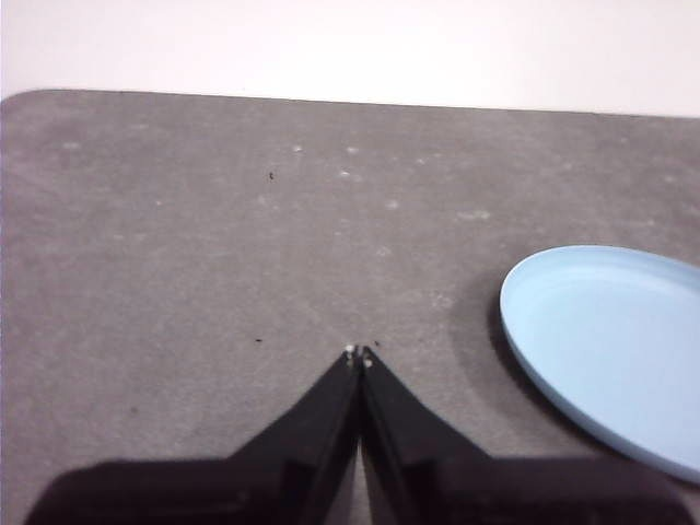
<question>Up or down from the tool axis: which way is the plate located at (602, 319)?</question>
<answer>down</answer>
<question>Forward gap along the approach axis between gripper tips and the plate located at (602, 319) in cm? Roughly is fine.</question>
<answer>approx. 20 centimetres</answer>
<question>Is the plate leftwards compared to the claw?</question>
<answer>no</answer>
